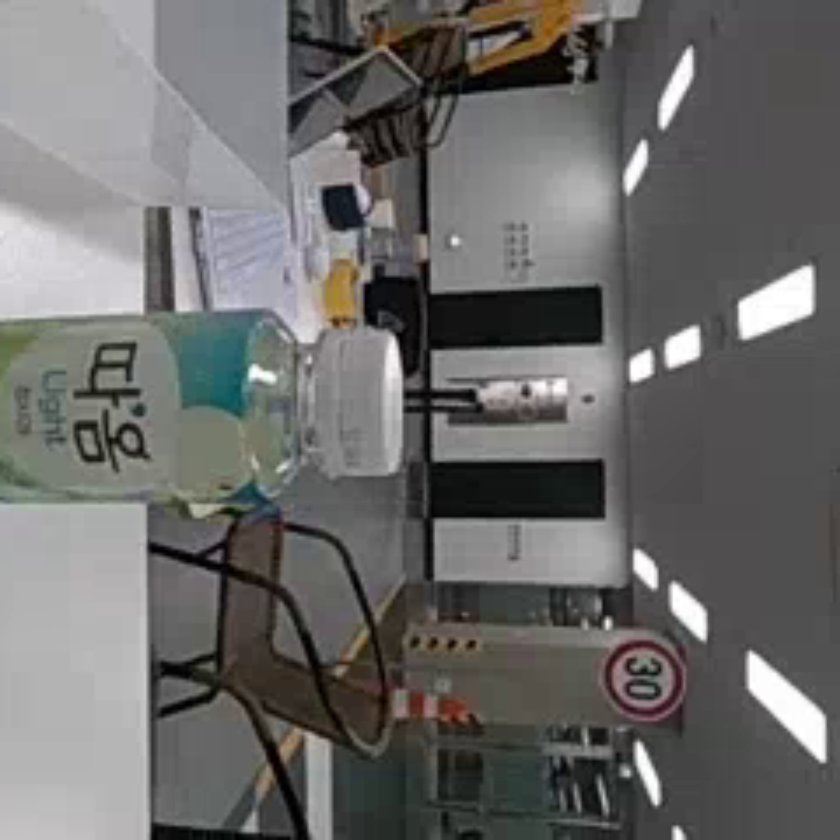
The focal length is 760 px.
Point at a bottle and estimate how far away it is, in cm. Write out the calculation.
Pixel: (64, 411)
Opposite edges: (87, 320), (87, 498)
Apparent span = 498 - 320 = 178 px
Physical span ~ 5.0 cm
Distance = focal length * physical span / apparent span = 760 * 5.0 / 178 = 21.3 cm
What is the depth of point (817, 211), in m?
4.012
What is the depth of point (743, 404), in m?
4.995
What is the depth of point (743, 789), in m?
4.831
